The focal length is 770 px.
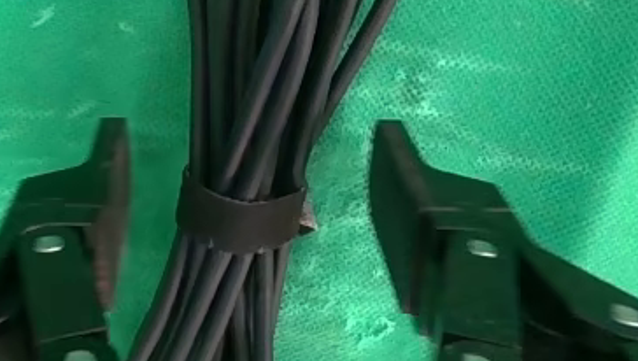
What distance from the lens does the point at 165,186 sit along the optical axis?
7.20 inches

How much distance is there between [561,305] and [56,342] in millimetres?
71

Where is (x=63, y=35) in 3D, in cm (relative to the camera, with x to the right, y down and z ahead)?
(-5.9, -3.3, 16.9)

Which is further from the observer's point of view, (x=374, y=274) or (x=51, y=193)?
(x=374, y=274)

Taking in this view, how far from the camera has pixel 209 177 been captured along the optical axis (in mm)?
162

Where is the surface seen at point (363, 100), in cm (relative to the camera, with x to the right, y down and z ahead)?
(1.0, -1.9, 18.0)

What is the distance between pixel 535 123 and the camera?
18.5 centimetres

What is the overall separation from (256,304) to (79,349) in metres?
0.08

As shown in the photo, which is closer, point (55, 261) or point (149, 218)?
point (55, 261)

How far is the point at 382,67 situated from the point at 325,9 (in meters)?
0.03

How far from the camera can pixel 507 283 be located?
0.12 m

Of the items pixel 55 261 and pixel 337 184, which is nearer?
pixel 55 261

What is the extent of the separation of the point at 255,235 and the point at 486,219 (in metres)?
0.05

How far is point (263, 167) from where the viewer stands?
0.16 meters

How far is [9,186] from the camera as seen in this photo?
180 mm

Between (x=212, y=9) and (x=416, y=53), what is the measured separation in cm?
4.9

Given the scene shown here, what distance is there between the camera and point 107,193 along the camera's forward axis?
0.427 ft

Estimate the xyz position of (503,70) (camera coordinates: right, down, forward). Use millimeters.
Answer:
(41, -25, 180)

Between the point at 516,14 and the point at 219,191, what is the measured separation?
77mm

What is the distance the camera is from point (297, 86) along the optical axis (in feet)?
0.50

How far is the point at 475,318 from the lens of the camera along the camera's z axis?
10.8 cm
